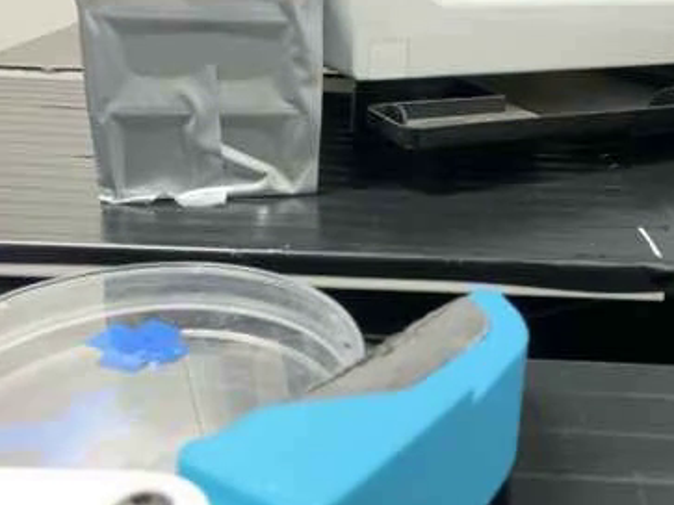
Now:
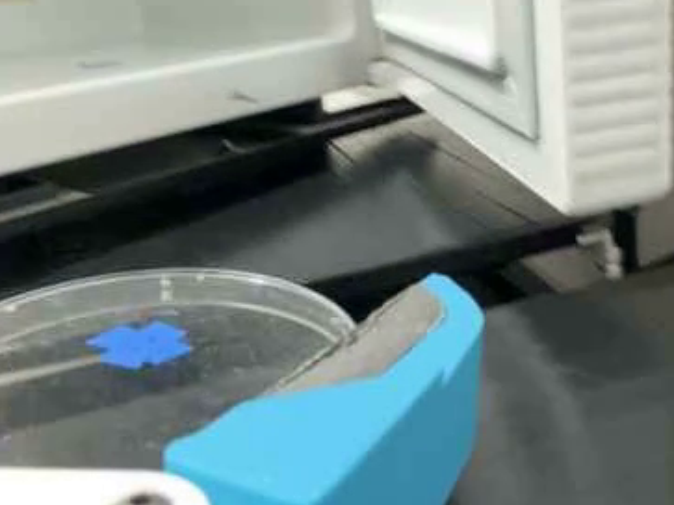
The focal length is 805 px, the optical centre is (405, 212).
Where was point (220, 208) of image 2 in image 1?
[663, 160]
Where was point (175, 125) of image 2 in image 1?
[627, 59]
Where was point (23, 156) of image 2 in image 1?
[491, 62]
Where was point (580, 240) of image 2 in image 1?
out of view
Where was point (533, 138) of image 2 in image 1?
out of view
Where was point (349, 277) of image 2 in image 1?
out of view
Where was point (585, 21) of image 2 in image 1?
out of view
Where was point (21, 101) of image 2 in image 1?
[506, 4]
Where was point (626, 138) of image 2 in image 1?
out of view
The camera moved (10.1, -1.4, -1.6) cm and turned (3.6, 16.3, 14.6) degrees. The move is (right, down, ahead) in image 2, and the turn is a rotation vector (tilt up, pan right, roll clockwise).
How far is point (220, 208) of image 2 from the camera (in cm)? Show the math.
Match in image 1: (663, 160)
Lens distortion: small
Without the rotation = (663, 160) rotated by (-3.6, -16.3, -14.6) degrees = (414, 180)
Shift in x = 414 - 220 = 194 px
Pixels from centre = 414 - 405 = 9 px
Depth = (focal length * move right - pixels from centre * move ahead) / shift = (805 * 10.1 - 9 * (-1.6)) / 194 = (8130.5 - (-14.4)) / 194 = 8144.9 / 194 = 42.0 cm
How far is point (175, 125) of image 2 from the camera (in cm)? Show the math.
Match in image 1: (627, 59)
Lens distortion: small
Without the rotation = (627, 59) rotated by (-3.6, -16.3, -14.6) degrees = (357, 94)
Shift in x = 357 - 175 = 182 px
Pixels from centre = 357 - 405 = -48 px
Depth = (focal length * move right - pixels from centre * move ahead) / shift = (805 * 10.1 - (-48) * (-1.6)) / 182 = (8130.5 - 76.8) / 182 = 8053.7 / 182 = 44.3 cm
